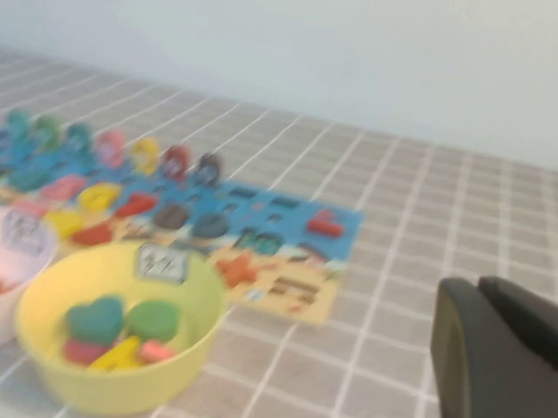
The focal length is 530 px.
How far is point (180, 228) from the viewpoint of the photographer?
0.468m

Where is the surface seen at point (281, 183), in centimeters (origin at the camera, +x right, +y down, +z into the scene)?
(1.0, -3.5, 57.6)

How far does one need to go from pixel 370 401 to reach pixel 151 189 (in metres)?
0.304

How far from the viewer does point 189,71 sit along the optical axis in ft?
2.652

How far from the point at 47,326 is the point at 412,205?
37.7 cm

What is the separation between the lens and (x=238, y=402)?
1.031 feet

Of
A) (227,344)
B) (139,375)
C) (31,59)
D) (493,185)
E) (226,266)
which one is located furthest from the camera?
(31,59)

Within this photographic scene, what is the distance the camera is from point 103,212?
479 mm

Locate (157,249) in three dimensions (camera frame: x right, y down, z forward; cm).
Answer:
(-8.0, 2.4, 36.8)

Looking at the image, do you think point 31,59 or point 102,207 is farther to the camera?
point 31,59

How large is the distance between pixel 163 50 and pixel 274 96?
0.621 feet

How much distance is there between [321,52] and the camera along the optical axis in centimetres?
71.8

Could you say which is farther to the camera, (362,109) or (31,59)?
(31,59)

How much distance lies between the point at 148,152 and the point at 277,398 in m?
0.316

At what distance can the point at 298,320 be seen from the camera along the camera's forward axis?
380 mm

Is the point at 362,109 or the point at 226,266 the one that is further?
the point at 362,109

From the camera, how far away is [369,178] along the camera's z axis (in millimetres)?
606

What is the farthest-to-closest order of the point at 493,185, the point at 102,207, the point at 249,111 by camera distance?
1. the point at 249,111
2. the point at 493,185
3. the point at 102,207

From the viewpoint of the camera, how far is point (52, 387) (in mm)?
289

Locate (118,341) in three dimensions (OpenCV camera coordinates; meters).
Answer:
(-0.097, 0.080, 0.336)

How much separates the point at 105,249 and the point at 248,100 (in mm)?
476

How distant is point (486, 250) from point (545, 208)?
13.7cm

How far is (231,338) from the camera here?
361mm
